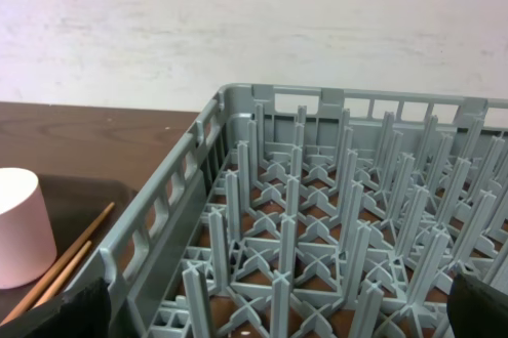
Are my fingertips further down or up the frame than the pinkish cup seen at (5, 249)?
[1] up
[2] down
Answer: [2] down
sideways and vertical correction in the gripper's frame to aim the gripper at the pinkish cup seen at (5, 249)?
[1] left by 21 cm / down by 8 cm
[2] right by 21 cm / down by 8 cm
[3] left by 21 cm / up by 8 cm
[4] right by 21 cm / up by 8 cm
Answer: [1] left by 21 cm / down by 8 cm
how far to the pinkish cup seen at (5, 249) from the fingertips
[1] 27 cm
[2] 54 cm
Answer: [1] 27 cm
